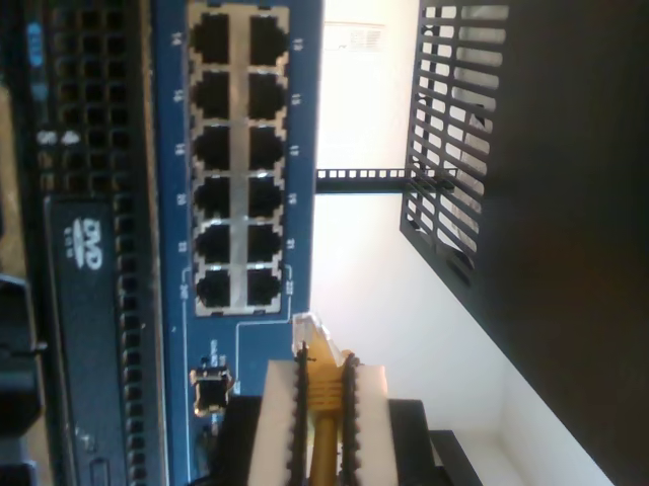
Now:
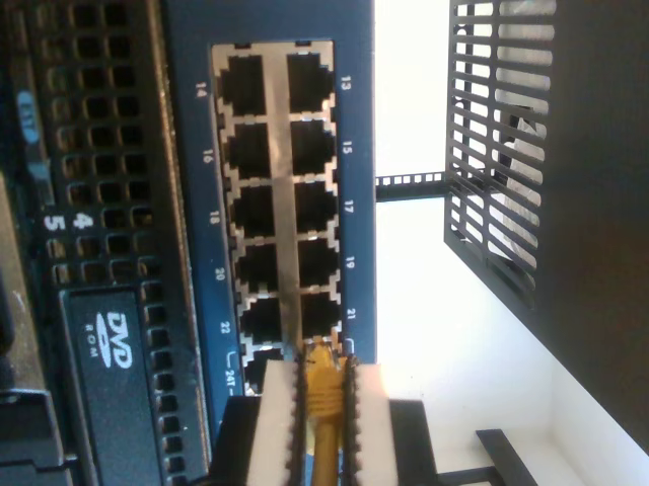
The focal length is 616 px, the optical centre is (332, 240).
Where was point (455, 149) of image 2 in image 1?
[415, 143]
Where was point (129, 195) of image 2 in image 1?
[110, 120]
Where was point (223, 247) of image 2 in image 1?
[185, 176]
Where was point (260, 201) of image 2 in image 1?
[218, 142]
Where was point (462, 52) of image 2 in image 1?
[428, 51]
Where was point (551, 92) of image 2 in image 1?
[498, 91]
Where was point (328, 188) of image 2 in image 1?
[277, 134]
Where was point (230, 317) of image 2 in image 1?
[187, 237]
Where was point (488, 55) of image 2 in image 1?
[449, 55]
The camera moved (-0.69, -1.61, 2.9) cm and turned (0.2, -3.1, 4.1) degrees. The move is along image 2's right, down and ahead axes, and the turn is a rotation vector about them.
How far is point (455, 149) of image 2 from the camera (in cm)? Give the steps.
Same point in image 1: (415, 143)
Lens distortion: small
With the camera's turn undone = (415, 143) rotated by (-0.2, 3.1, -4.1) degrees = (442, 137)
Parallax in x = 442 - 455 = -13 px
Pixels from centre = 442 - 332 = 110 px
Depth = (focal length * move right - pixels from centre * move ahead) / parallax = (616 * (-0.69) - 110 * 2.9) / (-13) = (-425.04 - 319) / (-13) = -744.04 / (-13) = 57.2 cm
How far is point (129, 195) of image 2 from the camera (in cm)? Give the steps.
Same point in image 1: (110, 120)
Lens distortion: small
With the camera's turn undone = (110, 120) rotated by (-0.2, 3.1, -4.1) degrees = (139, 139)
Parallax in y = 139 - 195 = -56 px
Pixels from centre = 139 - 240 = -101 px
Depth = (focal length * move down - pixels from centre * move ahead) / parallax = (616 * (-1.61) - (-101) * 2.9) / (-56) = (-991.76 - (-292.9)) / (-56) = -698.86 / (-56) = 12.5 cm
